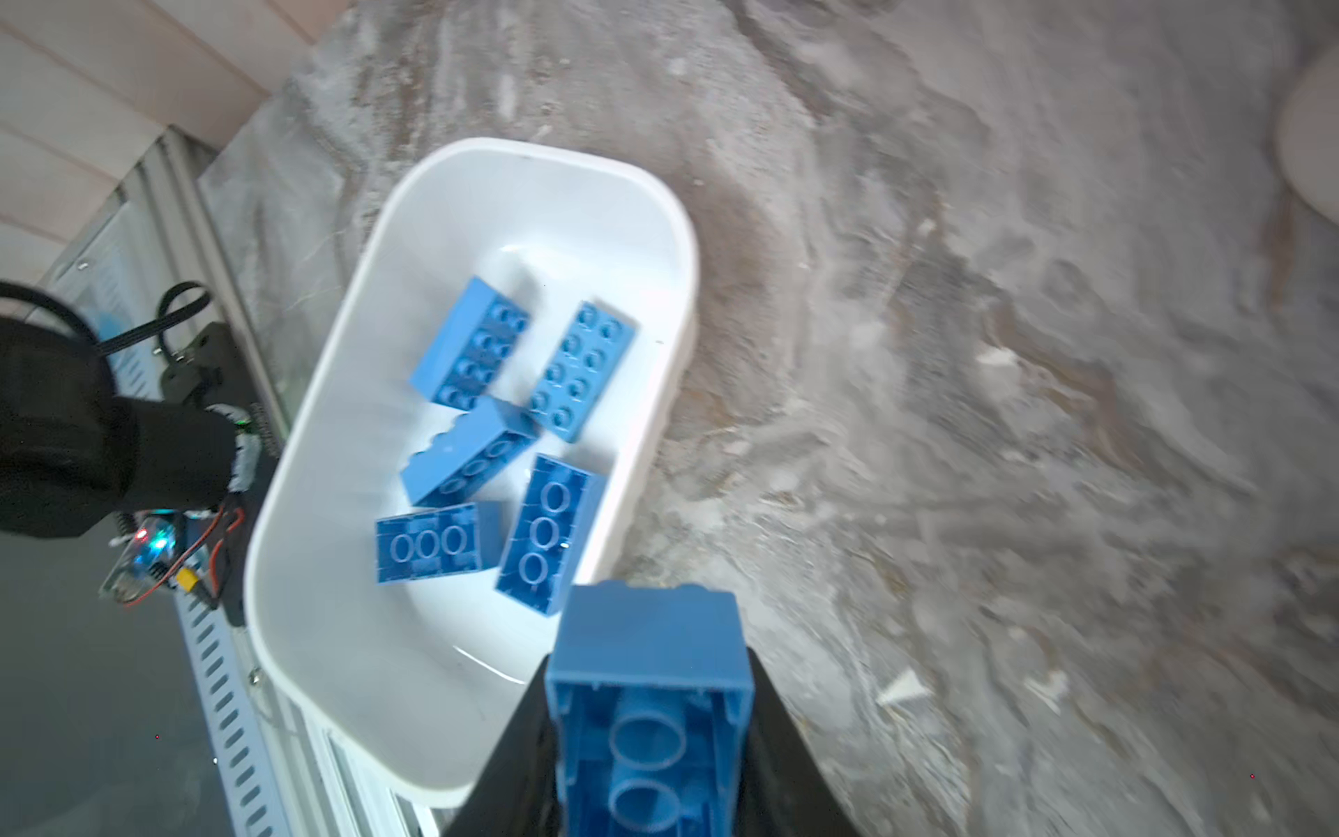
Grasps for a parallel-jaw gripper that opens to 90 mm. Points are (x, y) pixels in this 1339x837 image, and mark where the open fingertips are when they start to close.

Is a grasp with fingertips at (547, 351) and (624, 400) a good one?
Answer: Yes

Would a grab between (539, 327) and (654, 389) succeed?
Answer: No

